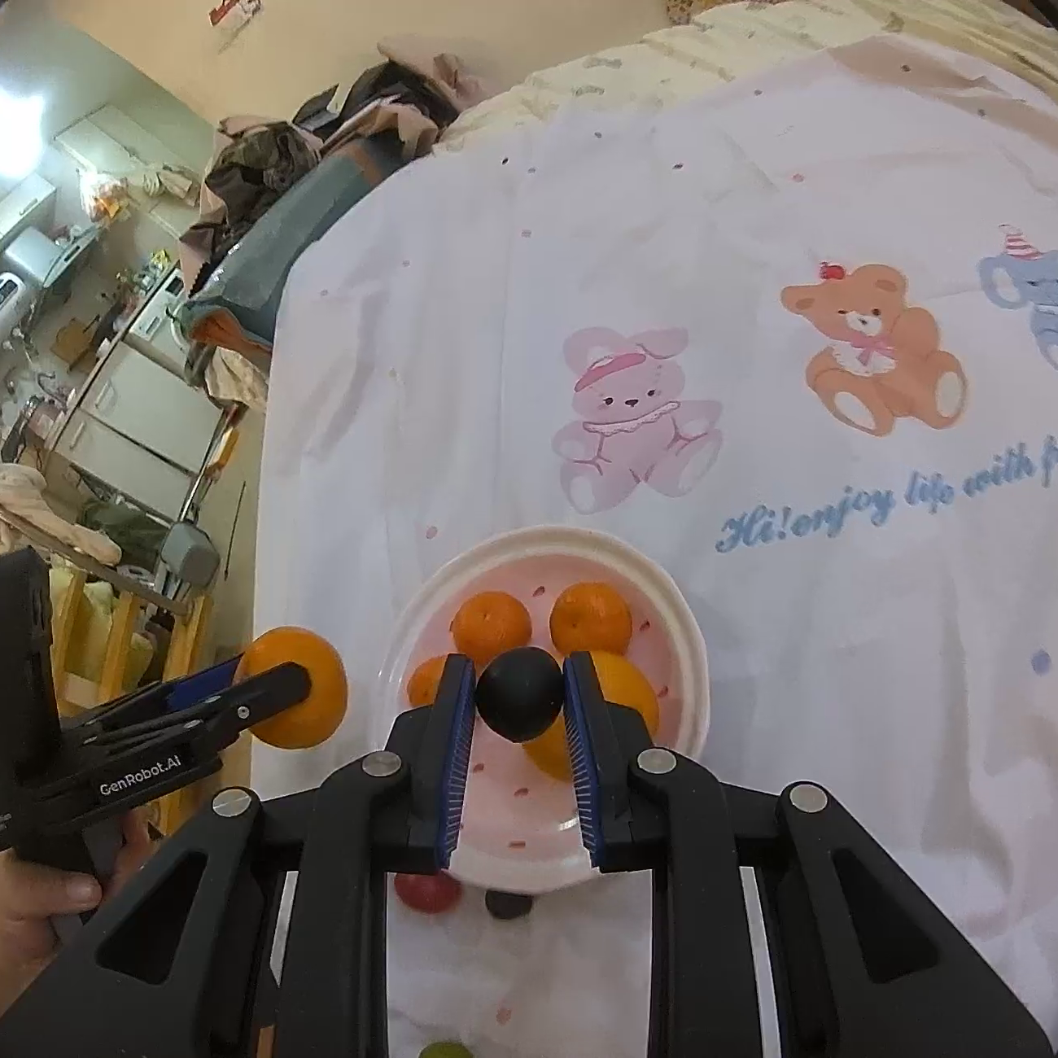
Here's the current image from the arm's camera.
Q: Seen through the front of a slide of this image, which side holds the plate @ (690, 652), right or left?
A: right
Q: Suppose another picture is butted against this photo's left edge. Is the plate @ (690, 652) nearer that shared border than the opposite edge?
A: no
